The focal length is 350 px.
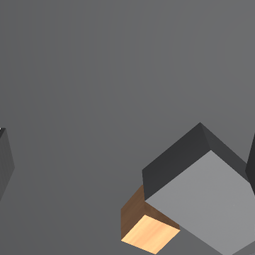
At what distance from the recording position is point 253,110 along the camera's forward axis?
165mm

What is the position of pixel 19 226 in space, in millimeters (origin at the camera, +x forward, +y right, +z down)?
(203, -63, 58)

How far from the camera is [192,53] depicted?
0.15m

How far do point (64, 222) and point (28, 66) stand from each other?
3.84 inches

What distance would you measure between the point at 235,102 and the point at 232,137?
0.067 feet

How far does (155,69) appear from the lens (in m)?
0.15

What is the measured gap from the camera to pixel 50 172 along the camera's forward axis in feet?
0.60

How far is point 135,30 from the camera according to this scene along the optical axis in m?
0.14

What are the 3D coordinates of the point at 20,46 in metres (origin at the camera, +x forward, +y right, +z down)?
(0.145, -0.045, -0.034)

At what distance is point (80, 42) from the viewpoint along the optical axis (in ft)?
0.48

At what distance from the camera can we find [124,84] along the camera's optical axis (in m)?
0.16

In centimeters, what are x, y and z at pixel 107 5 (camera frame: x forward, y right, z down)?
(13.7, -0.8, -4.8)

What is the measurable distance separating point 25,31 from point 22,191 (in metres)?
0.09

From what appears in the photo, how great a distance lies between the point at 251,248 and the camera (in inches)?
8.65

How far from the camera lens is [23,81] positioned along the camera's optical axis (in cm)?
15.4

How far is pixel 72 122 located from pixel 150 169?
0.151ft
